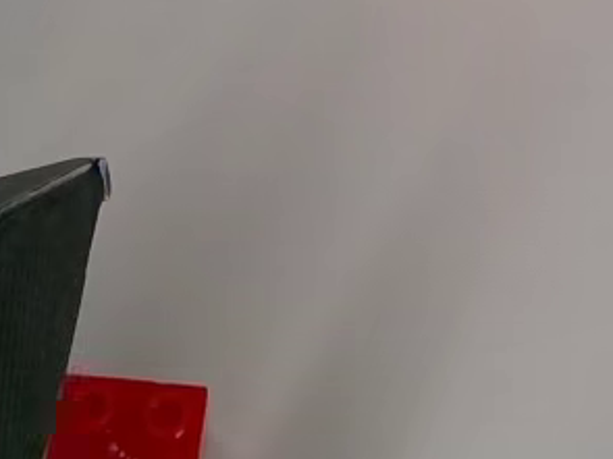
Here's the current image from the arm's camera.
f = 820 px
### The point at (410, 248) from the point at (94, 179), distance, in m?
That's roughly 0.150 m.

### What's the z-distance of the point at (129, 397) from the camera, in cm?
The point at (129, 397) sits about 17.8 cm away.

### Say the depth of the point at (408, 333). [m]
Looks like 0.227 m.

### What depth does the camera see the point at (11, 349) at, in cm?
Roughly 7.6 cm.

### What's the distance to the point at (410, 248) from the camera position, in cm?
About 23.8 cm.

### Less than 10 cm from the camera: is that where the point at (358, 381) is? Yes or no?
No

